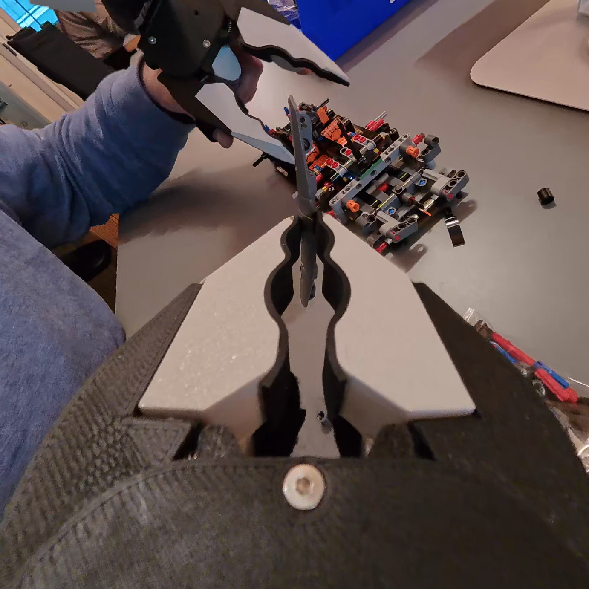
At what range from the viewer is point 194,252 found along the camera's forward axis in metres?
0.387

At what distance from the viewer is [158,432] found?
65mm

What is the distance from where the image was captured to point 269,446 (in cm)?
22.8

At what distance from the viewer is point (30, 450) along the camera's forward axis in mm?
253

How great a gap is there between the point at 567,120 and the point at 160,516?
319 millimetres

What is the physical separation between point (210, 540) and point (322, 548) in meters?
0.014

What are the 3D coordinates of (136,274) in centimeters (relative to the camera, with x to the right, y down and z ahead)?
(-19.1, -3.0, 42.5)

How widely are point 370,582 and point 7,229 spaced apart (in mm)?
402

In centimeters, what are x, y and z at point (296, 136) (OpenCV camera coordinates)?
(0.1, -6.2, 12.4)

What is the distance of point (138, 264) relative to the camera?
436 millimetres

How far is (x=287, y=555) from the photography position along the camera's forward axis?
0.158 ft

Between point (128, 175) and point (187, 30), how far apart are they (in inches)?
8.44

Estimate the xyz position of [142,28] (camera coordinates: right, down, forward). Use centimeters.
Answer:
(-11.9, -21.1, 24.9)

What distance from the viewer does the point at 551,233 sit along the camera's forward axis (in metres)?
0.200

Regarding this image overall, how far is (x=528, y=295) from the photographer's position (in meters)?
0.192

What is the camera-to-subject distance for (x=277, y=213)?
1.132 ft
